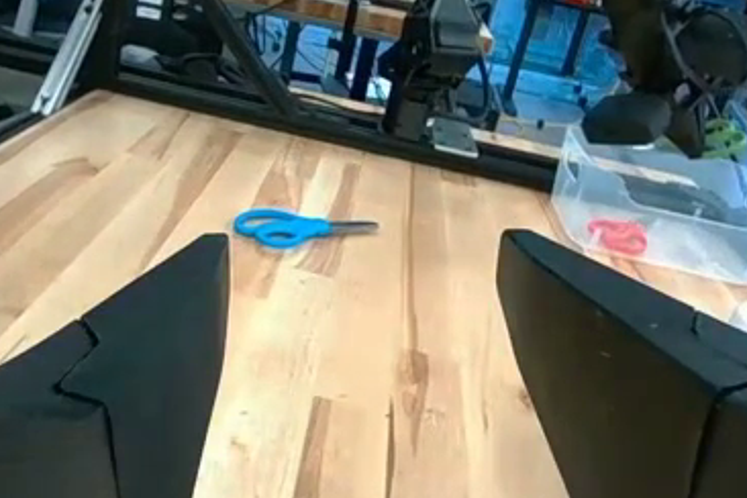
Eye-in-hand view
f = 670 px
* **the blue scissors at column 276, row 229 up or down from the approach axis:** down
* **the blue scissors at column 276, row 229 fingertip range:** 17.1 in
